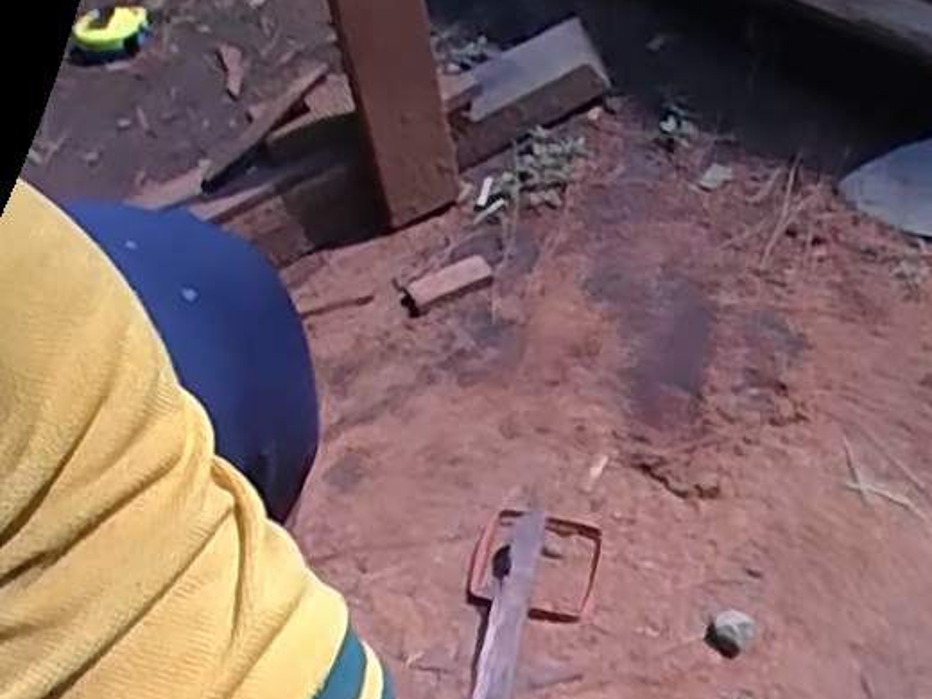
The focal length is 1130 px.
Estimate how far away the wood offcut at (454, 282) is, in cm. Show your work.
Opposite edges: (409, 298), (489, 266)
Real size ~ 6.5 cm
Size in the image = sqrt((489 - 409)**2 + (298 - 266)**2) = 86 px
Depth = focal length * real size / size in the image = 1130 * 6.5 / 86 = 85.4 cm
